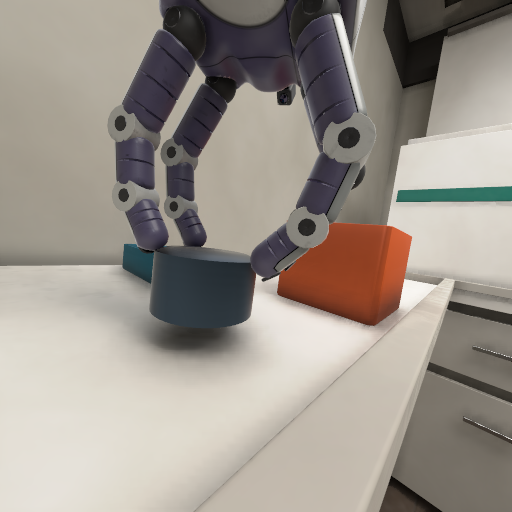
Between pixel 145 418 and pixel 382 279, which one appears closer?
pixel 145 418

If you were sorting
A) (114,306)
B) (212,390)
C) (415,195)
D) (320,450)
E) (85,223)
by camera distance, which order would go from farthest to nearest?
(415,195)
(85,223)
(114,306)
(212,390)
(320,450)

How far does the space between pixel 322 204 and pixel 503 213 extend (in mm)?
1031

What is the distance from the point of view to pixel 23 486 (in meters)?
0.079

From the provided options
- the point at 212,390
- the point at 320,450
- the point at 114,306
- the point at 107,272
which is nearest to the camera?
the point at 320,450

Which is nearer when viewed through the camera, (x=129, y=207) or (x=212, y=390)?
(x=212, y=390)

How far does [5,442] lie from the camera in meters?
0.093

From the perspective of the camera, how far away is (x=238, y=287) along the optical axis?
0.578 ft

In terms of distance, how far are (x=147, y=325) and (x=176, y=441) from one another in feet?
0.432

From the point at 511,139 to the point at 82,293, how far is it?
1.254 meters

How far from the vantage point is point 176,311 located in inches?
6.51

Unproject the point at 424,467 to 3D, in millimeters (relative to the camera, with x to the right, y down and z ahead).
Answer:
(670, 841, 905)

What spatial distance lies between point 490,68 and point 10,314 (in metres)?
2.276

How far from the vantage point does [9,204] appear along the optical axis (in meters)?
0.381

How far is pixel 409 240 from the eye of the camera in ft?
1.225

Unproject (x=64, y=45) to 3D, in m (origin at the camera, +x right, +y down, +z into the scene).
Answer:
(-0.337, -0.370, 0.400)

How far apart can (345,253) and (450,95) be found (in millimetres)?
1903

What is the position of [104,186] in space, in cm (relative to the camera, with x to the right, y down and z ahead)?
(-31.6, -14.5, 47.4)

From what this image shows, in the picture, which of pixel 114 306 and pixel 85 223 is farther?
pixel 85 223

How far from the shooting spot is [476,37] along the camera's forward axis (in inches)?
54.42

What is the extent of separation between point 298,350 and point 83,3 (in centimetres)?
67.4

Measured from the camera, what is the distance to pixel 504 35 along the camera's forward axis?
1304mm

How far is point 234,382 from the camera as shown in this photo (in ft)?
0.489
